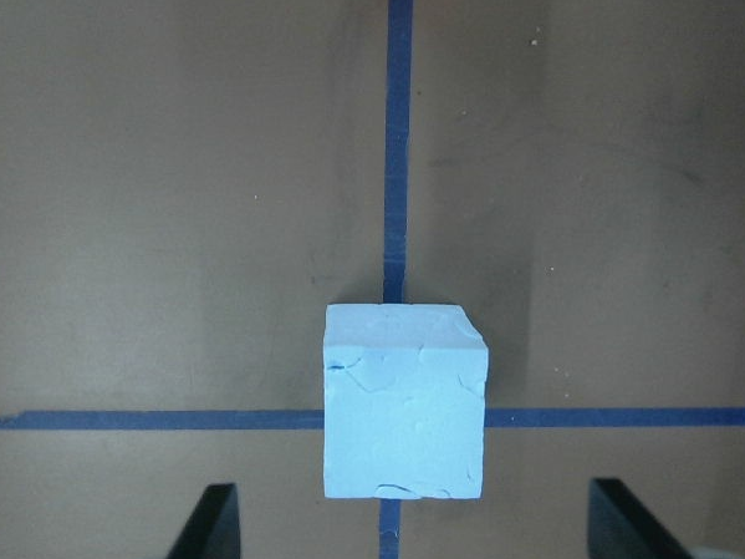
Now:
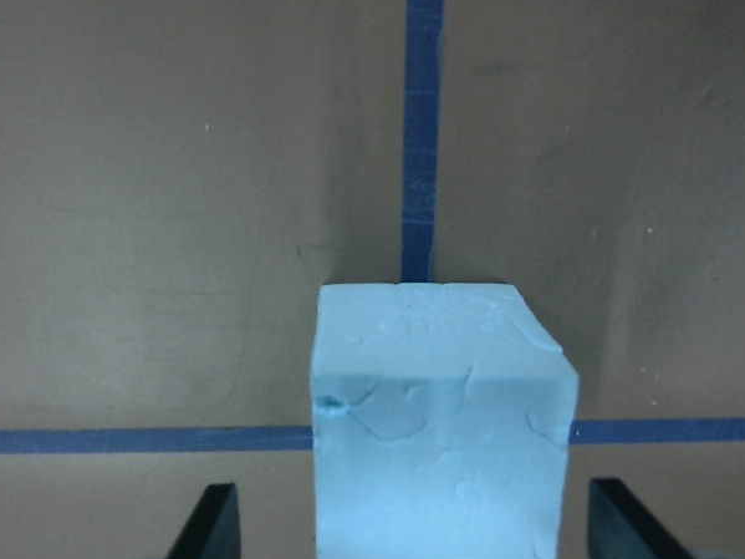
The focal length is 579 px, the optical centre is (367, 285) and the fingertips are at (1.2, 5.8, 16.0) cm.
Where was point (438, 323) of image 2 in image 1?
[405, 324]
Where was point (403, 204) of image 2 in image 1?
[384, 249]
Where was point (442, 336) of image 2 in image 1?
[407, 330]
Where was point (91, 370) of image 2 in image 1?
[162, 365]
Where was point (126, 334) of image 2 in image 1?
[188, 338]
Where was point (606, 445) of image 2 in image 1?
[534, 428]
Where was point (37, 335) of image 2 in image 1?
[125, 338]
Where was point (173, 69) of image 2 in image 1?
[234, 159]
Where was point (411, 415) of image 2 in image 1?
[385, 374]
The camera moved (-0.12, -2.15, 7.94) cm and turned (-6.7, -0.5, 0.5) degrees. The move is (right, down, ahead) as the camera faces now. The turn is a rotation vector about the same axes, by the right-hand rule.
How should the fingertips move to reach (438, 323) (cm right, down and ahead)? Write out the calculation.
In image 1: (405, 324)
Lens distortion: small
With the camera's turn undone = (405, 324) rotated by (6.7, 0.5, -0.5) degrees = (410, 256)
Parallax in y = 256 − 323 = -67 px
Pixels from centre = 256 − 285 = -29 px
Depth = (focal length × move down − pixels from centre × move ahead) / parallax = (579 × (-2.15) − (-29) × 7.94) / (-67) = (-1244.85 − (-230.26)) / (-67) = -1014.59 / (-67) = 15.1 cm
Right of the camera = (x − centre x) × depth / focal length = (438 − 367) × 15.1 / 579 = 1.9 cm
Down from the camera = (y − centre y) × depth / focal length = (323 − 285) × 15.1 / 579 = 1.0 cm
Offset = (right, down, depth) − fingertips = (1.9, 1.0, 15.1) − (1.2, 5.8, 16.0) = (0.7, -4.8, -0.9) cm
Between the fingers? no
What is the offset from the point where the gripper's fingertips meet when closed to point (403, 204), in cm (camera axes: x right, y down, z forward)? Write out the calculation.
In image 1: (384, 249)
Lens distortion: small
With the camera's turn undone = (384, 249) rotated by (6.7, 0.5, -0.5) degrees = (389, 180)
Parallax in y = 180 − 204 = -24 px
Pixels from centre = 180 − 285 = -105 px
Depth = (focal length × move down − pixels from centre × move ahead) / parallax = (579 × (-2.15) − (-105) × 7.94) / (-24) = (-1244.85 − (-833.7)) / (-24) = -411.15 / (-24) = 17.1 cm
Right of the camera = (x − centre x) × depth / focal length = (403 − 367) × 17.1 / 579 = 1.1 cm
Down from the camera = (y − centre y) × depth / focal length = (204 − 285) × 17.1 / 579 = -2.4 cm
Offset = (right, down, depth) − fingertips = (1.1, -2.4, 17.1) − (1.2, 5.8, 16.0) = (-0.1, -8.2, 1.1) cm
Between the fingers? no
